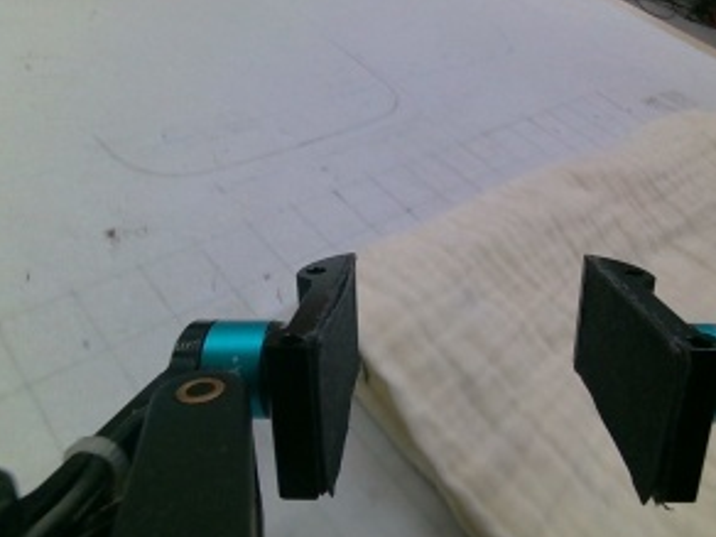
Which one is less deep in the scene, point (x=295, y=337) or point (x=278, y=185)?
point (x=295, y=337)
Which has the lower depth value, point (x=413, y=518) or point (x=479, y=418)?
point (x=413, y=518)
What's the depth of point (x=535, y=479) in this frame? Report lengths in centimeters.
14.6 cm
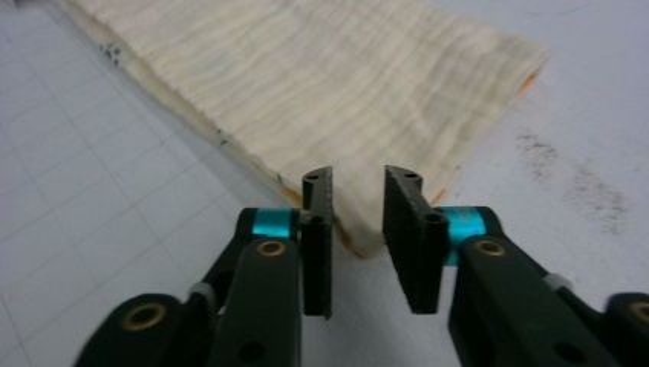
Which one is less deep in the scene, point (x=112, y=87) or point (x=95, y=352)?
point (x=95, y=352)
What's the depth of point (x=95, y=64) in this frame? Report lengths in centimeters.
16.6 cm
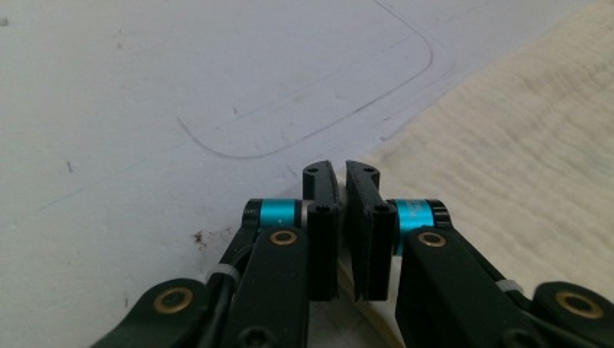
Which one is less deep in the scene, point (x=333, y=213) or point (x=193, y=23)?
point (x=333, y=213)
What's the depth of point (x=532, y=254) in this frame? Report lengths in centimeters.
11.8 cm
